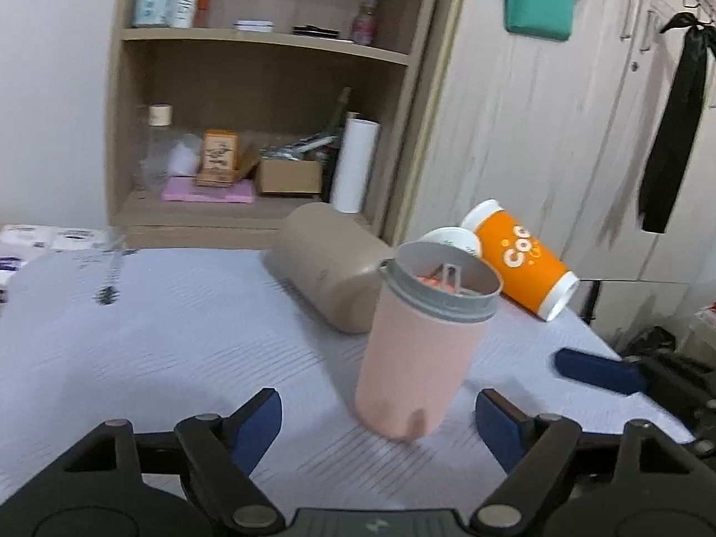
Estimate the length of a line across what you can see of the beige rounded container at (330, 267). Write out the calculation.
Actual size ≈ 7.4 cm
Edge pixels: (304, 299), (369, 230)
Size in pixels = √((369 - 304)² + (299 - 230)²) = 95 px
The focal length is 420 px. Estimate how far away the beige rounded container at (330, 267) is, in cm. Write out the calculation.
Depth = focal length · actual size / size in pixels = 420 · 7.4 / 95 = 32.7 cm
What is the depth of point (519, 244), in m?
0.417
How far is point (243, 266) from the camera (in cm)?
38.0
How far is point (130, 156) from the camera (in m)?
0.619
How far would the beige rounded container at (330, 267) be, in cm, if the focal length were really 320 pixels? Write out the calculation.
Depth = focal length · actual size / size in pixels = 320 · 7.4 / 95 = 24.9 cm
